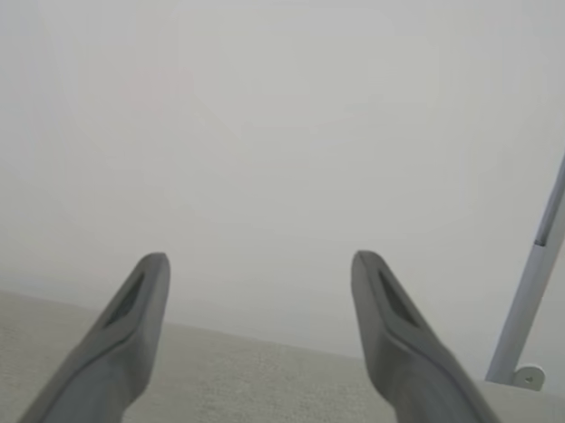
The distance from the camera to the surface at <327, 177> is 0.55 m.
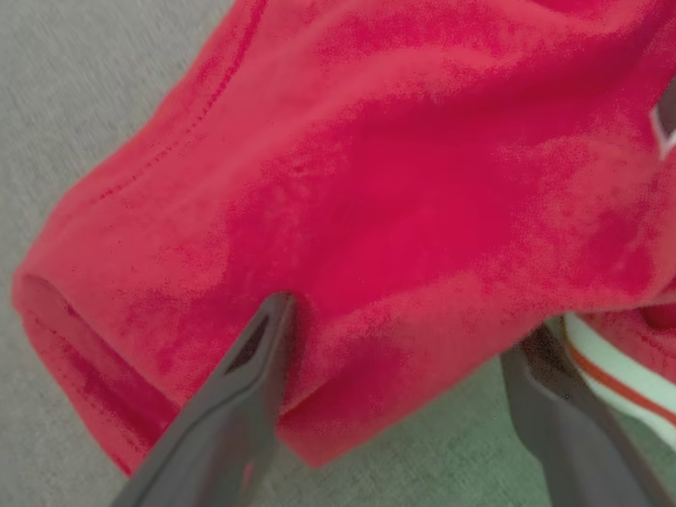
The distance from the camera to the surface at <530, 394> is 0.08 m.
